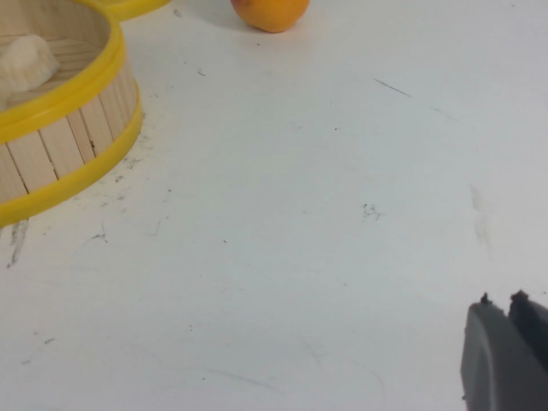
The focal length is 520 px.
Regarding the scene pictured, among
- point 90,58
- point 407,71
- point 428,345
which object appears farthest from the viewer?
point 407,71

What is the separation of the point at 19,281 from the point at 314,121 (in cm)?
22.5

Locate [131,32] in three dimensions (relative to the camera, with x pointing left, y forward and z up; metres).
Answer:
(0.139, 0.519, 0.169)

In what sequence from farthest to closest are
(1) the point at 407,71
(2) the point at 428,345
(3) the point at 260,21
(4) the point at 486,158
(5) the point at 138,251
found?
(3) the point at 260,21 > (1) the point at 407,71 > (4) the point at 486,158 > (5) the point at 138,251 > (2) the point at 428,345

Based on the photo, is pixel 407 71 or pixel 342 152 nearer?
pixel 342 152

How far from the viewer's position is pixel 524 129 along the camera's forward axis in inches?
14.71

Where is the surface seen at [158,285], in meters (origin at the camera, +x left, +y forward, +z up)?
(0.062, 0.283, -0.043)

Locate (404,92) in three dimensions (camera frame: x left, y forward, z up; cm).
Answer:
(-10.6, 41.9, 9.2)

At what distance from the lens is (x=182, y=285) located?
0.925 ft

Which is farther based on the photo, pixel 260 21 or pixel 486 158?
pixel 260 21

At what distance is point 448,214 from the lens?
0.31 meters

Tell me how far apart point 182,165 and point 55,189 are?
0.08 m

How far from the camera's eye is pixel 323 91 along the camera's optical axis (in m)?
0.42

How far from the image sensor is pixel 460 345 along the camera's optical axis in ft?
0.81

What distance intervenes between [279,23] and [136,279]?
12.18 inches

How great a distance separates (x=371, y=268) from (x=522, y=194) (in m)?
0.12

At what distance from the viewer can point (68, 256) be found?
0.990 ft

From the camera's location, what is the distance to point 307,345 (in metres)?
0.25

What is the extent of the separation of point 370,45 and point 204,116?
182mm

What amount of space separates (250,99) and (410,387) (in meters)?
0.27

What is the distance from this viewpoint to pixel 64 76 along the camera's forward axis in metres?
0.40

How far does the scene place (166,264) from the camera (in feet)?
0.96

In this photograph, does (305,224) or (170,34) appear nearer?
(305,224)
